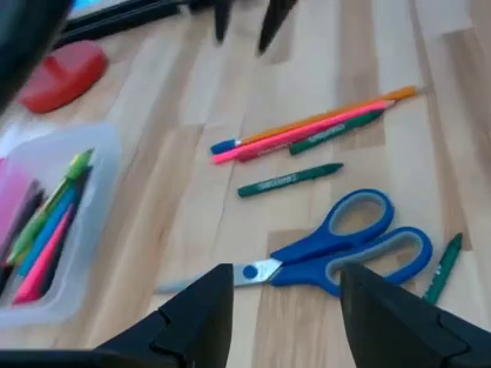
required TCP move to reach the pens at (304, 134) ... 3.4 cm right, 0.8 cm up, 24.3 cm forward.
